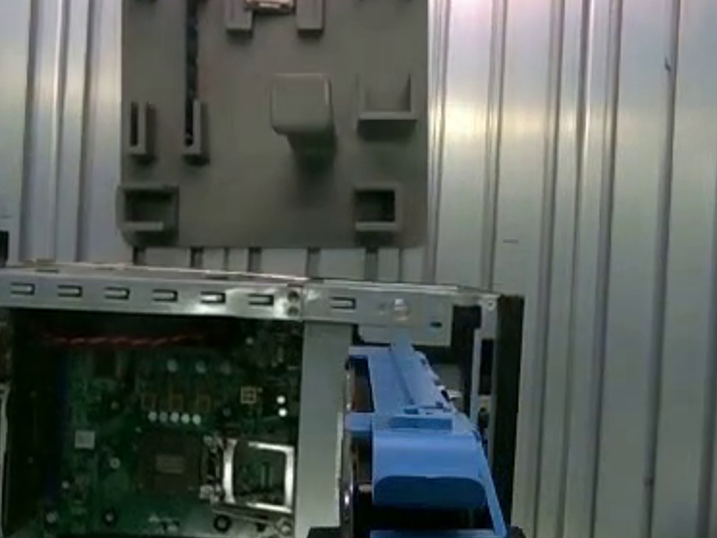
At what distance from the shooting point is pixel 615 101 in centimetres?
52.8

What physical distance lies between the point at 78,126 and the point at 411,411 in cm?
45.2

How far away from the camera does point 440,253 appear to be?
0.527 metres

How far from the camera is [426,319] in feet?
1.161

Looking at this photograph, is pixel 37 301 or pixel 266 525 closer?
pixel 37 301

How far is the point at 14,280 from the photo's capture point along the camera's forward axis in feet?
1.154

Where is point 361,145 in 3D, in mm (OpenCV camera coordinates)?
(2, -84, 519)

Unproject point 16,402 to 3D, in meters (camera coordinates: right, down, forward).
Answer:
(-0.199, 0.077, 0.444)

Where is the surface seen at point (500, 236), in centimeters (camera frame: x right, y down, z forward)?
(9.7, -2.3, 52.7)

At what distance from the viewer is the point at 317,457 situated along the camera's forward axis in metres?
0.367

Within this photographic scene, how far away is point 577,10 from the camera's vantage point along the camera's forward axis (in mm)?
527

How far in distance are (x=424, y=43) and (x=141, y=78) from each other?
19.3cm

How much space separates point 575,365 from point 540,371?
24 mm

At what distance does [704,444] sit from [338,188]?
31.0 cm

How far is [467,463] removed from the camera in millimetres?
122

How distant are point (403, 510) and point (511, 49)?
0.458 m

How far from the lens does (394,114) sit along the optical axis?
481mm

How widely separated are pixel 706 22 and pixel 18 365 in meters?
0.503

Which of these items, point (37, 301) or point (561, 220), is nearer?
point (37, 301)

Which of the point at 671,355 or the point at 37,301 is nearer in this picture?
the point at 37,301

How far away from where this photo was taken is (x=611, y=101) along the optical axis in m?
0.529
